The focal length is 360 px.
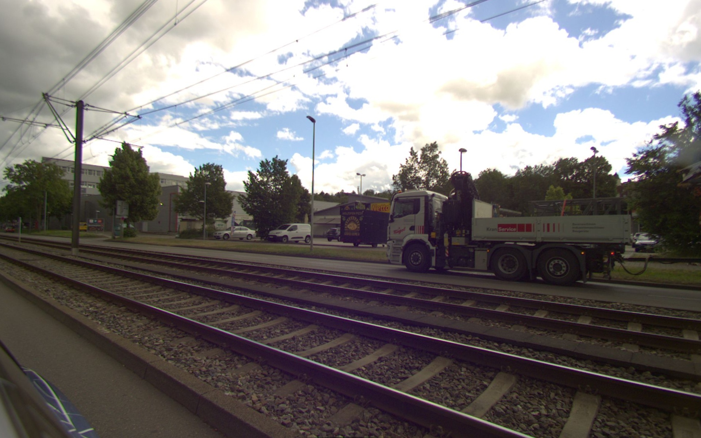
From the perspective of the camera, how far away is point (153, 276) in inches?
417

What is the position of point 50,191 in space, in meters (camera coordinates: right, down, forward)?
(-62.46, -5.42, 77.38)

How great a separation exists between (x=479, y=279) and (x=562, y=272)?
8.60ft

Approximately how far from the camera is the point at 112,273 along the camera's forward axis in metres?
10.7

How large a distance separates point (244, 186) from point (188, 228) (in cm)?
1714

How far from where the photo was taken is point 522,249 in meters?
11.2

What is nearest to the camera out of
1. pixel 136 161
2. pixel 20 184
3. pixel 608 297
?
pixel 608 297

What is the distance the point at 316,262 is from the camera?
58.6ft

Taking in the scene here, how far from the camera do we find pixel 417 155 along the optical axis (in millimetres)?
25931

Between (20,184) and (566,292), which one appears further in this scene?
(20,184)

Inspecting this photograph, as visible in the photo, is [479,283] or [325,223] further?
[325,223]

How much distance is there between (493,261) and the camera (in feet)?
40.4

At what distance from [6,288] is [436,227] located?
12.1 metres

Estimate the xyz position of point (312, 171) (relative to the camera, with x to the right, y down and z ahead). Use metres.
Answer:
(-2.04, -2.80, 22.69)

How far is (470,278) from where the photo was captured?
38.7ft

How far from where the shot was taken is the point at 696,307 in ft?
24.1

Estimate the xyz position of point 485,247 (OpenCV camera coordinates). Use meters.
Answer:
(4.57, 0.94, 11.83)

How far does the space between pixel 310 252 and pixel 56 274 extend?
511 inches

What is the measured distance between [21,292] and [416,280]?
30.5 ft

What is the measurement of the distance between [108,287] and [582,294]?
11.4m

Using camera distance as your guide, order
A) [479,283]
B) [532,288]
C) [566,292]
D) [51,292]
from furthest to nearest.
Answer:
[479,283], [532,288], [566,292], [51,292]

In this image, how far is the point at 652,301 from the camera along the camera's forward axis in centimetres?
817

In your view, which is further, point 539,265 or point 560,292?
point 539,265
